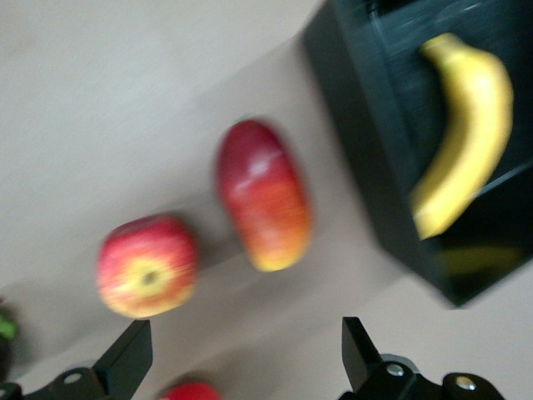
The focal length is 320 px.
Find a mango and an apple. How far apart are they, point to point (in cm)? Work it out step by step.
Mango: pixel (264, 194), depth ≈ 22.6 cm
Apple: pixel (147, 264), depth ≈ 20.8 cm
Difference in the image plane ≈ 8.8 cm
Depth difference = 22.6 − 20.8 = 1.8 cm
Straight-line distance = √(difference in the image plane² + depth difference²) = √(8.8² + 1.8²) = 9.0 cm
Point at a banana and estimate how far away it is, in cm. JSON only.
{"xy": [467, 157], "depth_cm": 29.2}
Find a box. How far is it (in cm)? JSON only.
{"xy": [359, 157], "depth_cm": 26.1}
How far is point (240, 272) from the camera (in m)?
0.290
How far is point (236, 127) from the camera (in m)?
0.239
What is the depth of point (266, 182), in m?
0.224
